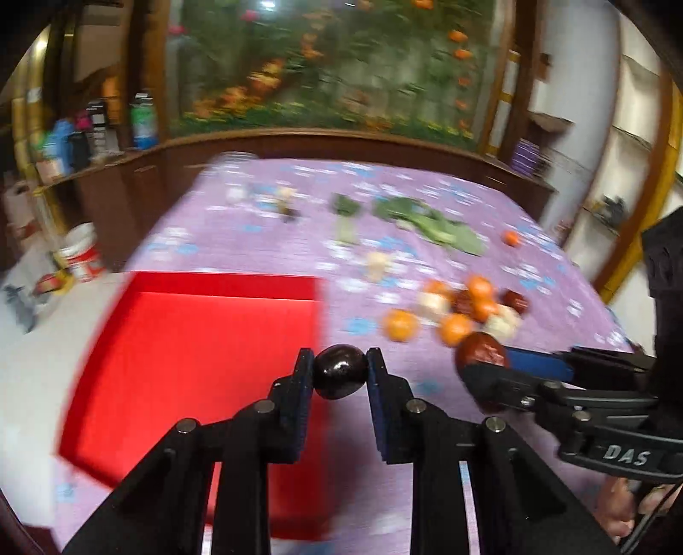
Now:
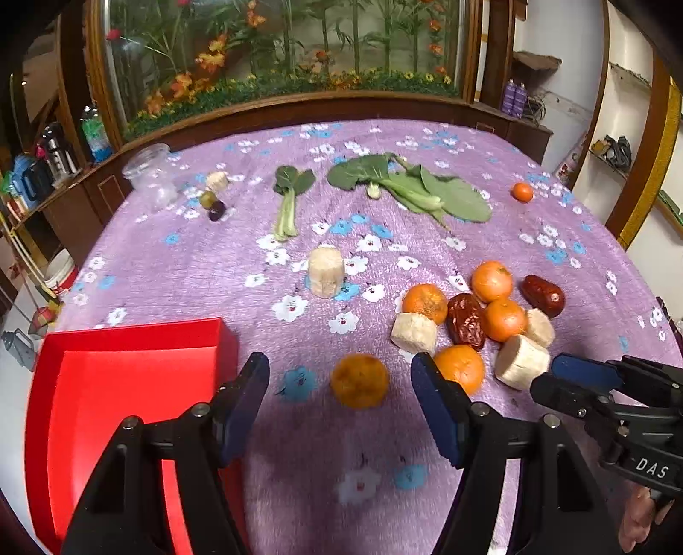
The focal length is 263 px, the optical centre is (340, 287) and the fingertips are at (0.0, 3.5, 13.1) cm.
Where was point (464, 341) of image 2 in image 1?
[462, 312]
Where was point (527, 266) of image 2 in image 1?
[506, 286]
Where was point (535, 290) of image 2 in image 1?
[510, 298]
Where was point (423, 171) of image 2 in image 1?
[439, 215]
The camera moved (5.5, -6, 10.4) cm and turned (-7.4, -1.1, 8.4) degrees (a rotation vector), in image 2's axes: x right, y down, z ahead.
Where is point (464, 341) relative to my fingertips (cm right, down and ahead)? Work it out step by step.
Same point in image 1: (462, 312)
Lens distortion: small
Without the rotation = (462, 312) rotated by (7.4, 1.1, -8.4) degrees = (468, 260)
Disparity in y = 260 - 341 = -81 px
Pixels from centre = 260 - 287 = -27 px
Depth = (focal length * move down - pixels from centre * move ahead) / disparity = (263 * (-6) - (-27) * 10.4) / (-81) = (-1578 - (-280.8)) / (-81) = -1297.2 / (-81) = 16.0 cm
Right of the camera: about 8.3 cm
Down from the camera: about 3.6 cm
Offset = (right, down, depth) - fingertips = (8.3, 3.6, 16.0) - (0.0, 3.5, 13.1) = (8.3, 0.1, 2.9) cm
Would closing now pinch that exact spot? no
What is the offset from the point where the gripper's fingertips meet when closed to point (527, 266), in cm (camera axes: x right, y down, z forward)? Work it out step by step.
Same point in image 1: (506, 286)
Lens distortion: significant, but it mostly cancels in the depth
Without the rotation = (506, 286) rotated by (7.4, 1.1, -8.4) degrees = (511, 226)
Disparity in y = 226 - 266 = -40 px
Pixels from centre = 226 - 287 = -61 px
Depth = (focal length * move down - pixels from centre * move ahead) / disparity = (263 * (-6) - (-61) * 10.4) / (-40) = (-1578 - (-634.4)) / (-40) = -943.6 / (-40) = 23.6 cm
Right of the camera: about 20.7 cm
Down from the camera: about -2.3 cm
Offset = (right, down, depth) - fingertips = (20.7, -2.3, 23.6) - (0.0, 3.5, 13.1) = (20.7, -5.8, 10.5) cm
Would closing now pinch that exact spot? no
